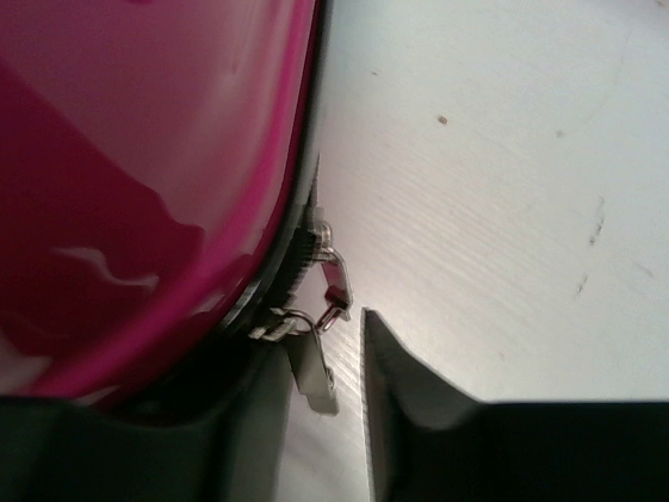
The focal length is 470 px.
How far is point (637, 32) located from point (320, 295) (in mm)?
299

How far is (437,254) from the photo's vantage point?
0.25 meters

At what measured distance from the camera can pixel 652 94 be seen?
305 mm

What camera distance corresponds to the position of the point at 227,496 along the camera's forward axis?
68 millimetres

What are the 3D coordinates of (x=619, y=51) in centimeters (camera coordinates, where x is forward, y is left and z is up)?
(32.1, -19.8, 13.8)

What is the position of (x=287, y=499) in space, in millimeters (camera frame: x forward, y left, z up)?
(199, 20, -108)

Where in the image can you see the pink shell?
(119, 155)

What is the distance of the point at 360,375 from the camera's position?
224mm

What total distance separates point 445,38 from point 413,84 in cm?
4.9

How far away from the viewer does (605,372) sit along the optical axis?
0.741 feet

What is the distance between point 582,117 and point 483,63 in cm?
7.3

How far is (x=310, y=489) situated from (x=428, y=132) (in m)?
0.21

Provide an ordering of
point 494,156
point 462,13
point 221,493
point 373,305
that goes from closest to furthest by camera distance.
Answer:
1. point 221,493
2. point 373,305
3. point 494,156
4. point 462,13

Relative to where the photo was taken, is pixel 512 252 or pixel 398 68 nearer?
pixel 512 252

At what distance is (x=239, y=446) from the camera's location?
0.07 meters

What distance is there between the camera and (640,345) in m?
0.23

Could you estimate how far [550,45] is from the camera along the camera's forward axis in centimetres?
32.2
